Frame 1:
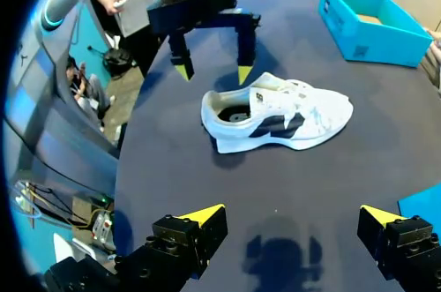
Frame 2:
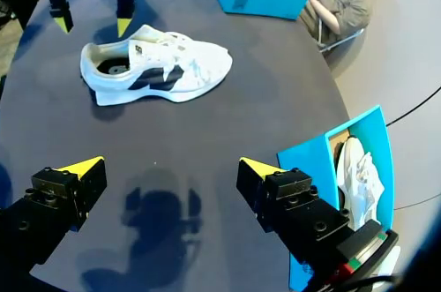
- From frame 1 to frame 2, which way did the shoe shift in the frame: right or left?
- Left
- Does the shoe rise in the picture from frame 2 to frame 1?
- No
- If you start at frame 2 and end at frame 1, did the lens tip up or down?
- Up
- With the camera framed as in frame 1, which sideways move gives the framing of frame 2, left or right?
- Right
